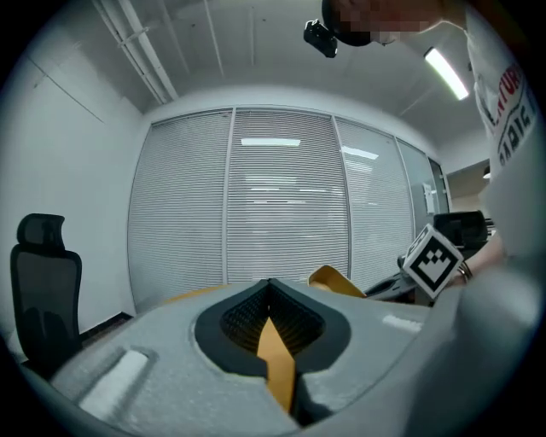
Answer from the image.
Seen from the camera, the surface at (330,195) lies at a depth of 1.111 m.
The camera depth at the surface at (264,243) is 1.014 m.
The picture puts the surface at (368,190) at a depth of 1.160 m.
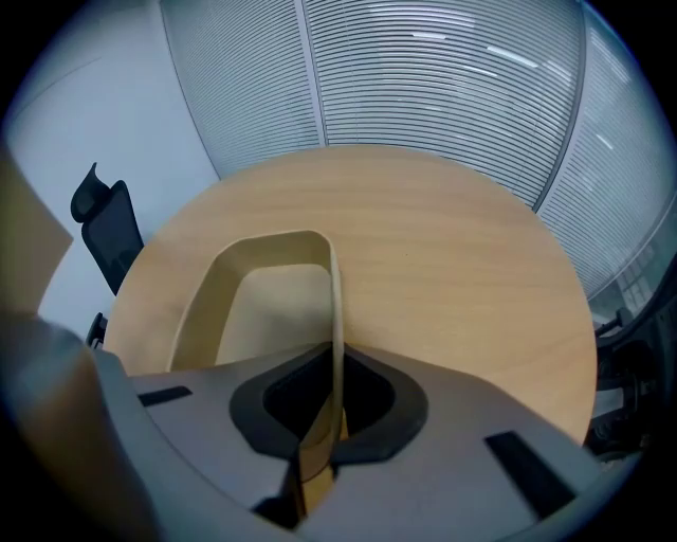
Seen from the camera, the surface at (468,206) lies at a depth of 0.228 m.
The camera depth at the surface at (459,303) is 0.134 m.
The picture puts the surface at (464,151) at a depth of 0.471 m.
